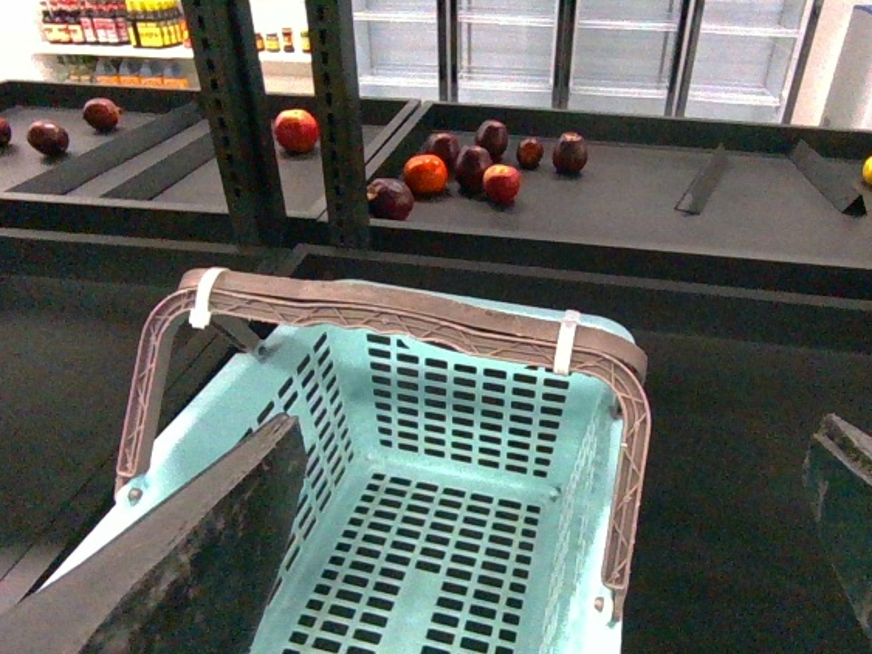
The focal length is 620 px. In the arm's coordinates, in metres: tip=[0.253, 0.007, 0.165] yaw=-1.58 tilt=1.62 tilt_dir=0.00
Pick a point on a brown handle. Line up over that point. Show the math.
Brown handle: at (473, 330)
Going straight down, the gripper lands: below the image
Error right in the image ≈ -0.018 m
Error up in the image ≈ 0.193 m
Image right, in the arm's axes = (cos(yaw), sin(yaw)) = (cos(-1.58), sin(-1.58)) = (-0.009, -1.000)
Image up, in the arm's axes = (-sin(yaw), cos(yaw)) = (1.000, -0.009)
Move = error right * image right + error up * image up = -0.018 * (-0.009, -1.000) + 0.193 * (1.000, -0.009) = (0.193, 0.016) m
Goal = tip + move = (0.253, 0.007) + (0.193, 0.016) = (0.446, 0.023) m
Length of the move = sqrt(0.193^2 + 0.016^2) = 0.194 m
Lined up already (within 0.02 m)? 0.194 >= 0.02, so no
